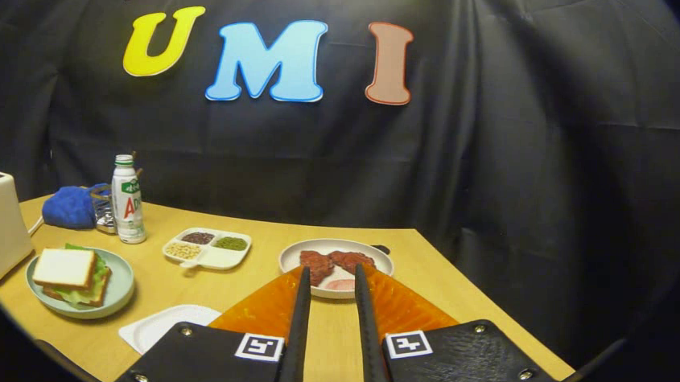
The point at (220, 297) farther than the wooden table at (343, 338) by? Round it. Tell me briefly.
By about 6 cm.
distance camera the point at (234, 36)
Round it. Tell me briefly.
It's about 65 cm away.
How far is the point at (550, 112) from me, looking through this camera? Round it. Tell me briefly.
It's about 54 cm away.
